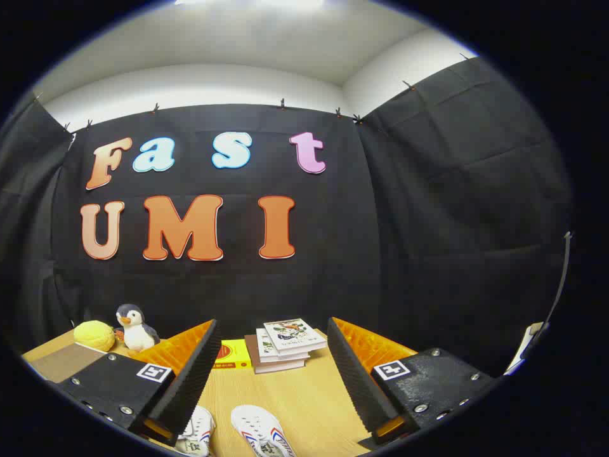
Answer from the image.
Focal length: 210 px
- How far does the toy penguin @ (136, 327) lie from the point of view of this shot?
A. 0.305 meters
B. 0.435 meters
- B. 0.435 meters
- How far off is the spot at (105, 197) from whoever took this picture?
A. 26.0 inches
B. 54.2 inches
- A. 26.0 inches
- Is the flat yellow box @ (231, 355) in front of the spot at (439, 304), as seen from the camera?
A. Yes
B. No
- A. Yes
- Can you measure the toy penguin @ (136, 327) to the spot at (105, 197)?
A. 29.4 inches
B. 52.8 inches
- A. 29.4 inches
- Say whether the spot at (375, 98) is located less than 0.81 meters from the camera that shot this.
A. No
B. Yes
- A. No
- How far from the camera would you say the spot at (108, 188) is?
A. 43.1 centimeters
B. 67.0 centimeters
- B. 67.0 centimeters
